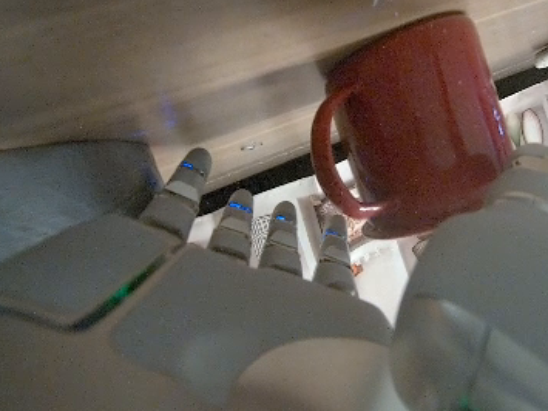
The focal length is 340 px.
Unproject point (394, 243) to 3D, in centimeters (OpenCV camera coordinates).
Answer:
(27.9, 8.0, 75.0)

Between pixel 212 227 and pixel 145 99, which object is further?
pixel 212 227

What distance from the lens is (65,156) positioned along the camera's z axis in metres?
0.14

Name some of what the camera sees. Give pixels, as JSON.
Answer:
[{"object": "cup", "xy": [414, 110]}]

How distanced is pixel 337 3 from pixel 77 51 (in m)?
0.07

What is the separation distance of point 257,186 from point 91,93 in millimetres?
642

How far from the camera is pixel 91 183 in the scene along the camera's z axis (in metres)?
0.15

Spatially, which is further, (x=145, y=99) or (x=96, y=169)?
(x=96, y=169)

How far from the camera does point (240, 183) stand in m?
0.76

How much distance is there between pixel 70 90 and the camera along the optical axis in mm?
102

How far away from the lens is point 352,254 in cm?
75.2

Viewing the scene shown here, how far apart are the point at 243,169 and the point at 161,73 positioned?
42.3cm

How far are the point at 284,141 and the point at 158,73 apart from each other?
0.890ft

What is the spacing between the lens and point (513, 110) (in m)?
0.74

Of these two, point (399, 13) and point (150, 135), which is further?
point (150, 135)

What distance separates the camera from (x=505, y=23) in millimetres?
195

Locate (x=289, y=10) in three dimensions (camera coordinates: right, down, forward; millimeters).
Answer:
(5, -50, 92)

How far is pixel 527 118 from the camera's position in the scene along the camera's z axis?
74.3 centimetres
